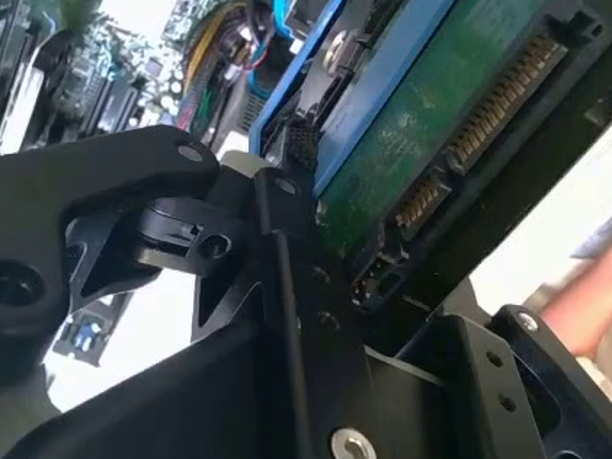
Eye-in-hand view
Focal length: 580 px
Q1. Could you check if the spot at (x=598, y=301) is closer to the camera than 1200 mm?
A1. Yes

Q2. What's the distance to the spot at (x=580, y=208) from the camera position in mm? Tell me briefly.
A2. Its depth is about 524 mm.

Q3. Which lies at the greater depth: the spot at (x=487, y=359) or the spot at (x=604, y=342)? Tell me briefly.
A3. Looks like the spot at (x=604, y=342).

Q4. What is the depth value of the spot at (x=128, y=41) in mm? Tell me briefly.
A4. Roughly 418 mm.

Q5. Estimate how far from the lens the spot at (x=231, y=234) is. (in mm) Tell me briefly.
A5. It's 108 mm away.

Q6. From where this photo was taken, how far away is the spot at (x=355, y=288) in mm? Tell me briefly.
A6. Roughly 109 mm from the viewpoint.

